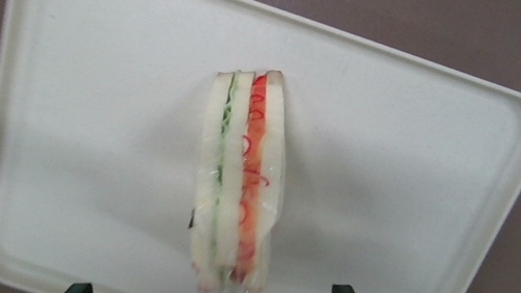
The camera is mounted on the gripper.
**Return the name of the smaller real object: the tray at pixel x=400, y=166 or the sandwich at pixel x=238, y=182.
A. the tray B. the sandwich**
B

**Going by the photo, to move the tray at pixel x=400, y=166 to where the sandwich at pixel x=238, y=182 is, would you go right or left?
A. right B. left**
B

